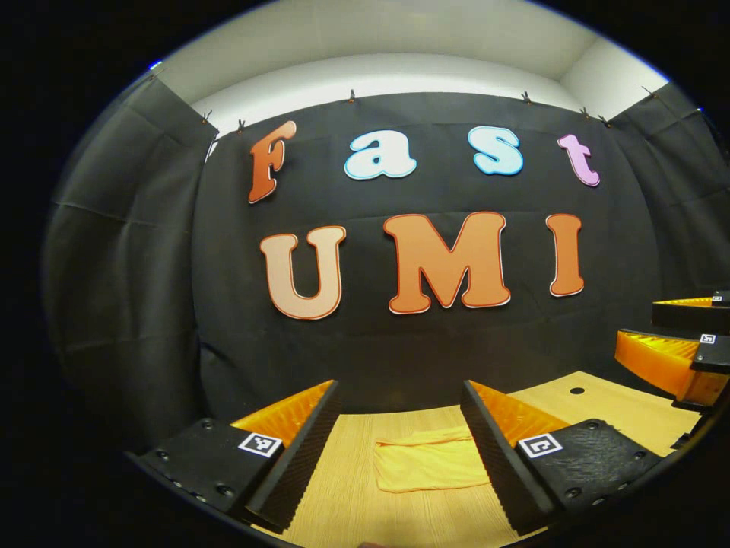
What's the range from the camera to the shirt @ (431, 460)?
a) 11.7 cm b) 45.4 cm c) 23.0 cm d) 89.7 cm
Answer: b
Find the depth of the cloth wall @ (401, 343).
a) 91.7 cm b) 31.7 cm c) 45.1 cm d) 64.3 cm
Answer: d
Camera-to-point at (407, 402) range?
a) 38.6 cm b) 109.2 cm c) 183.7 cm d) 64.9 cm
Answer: d
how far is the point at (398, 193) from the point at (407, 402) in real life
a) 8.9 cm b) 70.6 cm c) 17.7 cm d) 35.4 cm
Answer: b
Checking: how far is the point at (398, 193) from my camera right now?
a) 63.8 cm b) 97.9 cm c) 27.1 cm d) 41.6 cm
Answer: a
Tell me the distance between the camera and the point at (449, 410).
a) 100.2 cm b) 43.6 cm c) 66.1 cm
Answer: c
